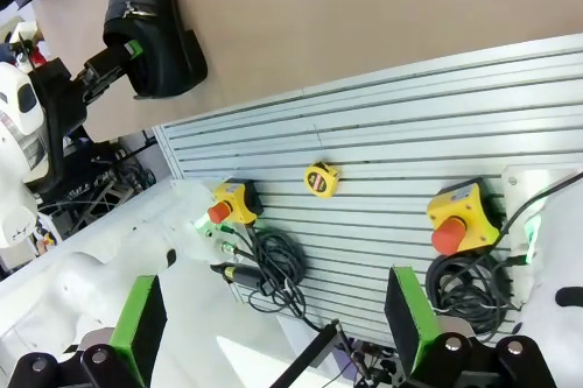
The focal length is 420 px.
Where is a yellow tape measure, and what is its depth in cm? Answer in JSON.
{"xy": [321, 177], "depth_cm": 70.4}
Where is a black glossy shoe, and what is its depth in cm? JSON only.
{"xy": [142, 14], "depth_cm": 50.4}
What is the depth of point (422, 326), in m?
0.10
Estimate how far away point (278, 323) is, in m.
1.13
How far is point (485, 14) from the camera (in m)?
0.30
